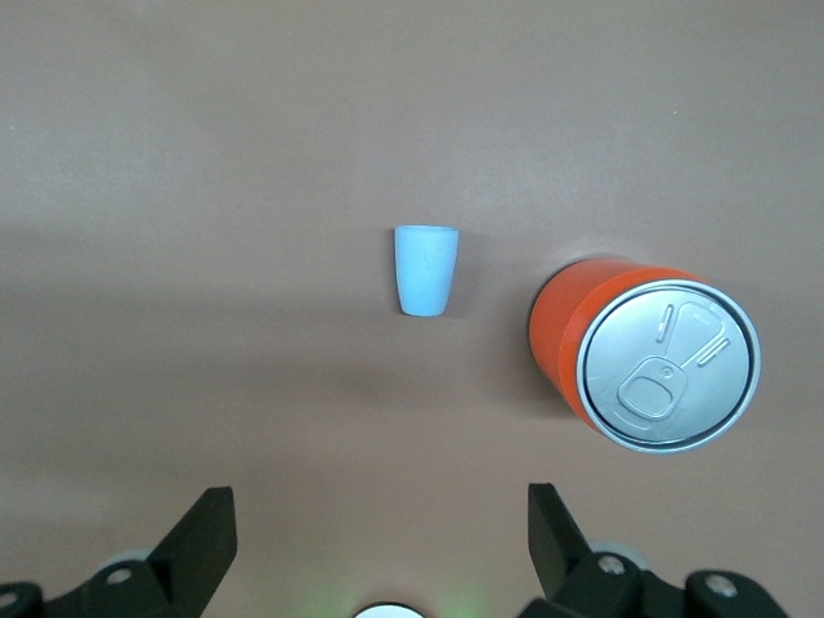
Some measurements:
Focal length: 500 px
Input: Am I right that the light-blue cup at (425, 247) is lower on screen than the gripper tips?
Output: no
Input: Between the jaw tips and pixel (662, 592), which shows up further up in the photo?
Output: the jaw tips
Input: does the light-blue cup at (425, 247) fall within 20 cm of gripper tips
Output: no
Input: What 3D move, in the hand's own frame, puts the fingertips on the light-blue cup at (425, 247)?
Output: right: 2.7 cm, up: 8.4 cm and forward: 43.6 cm
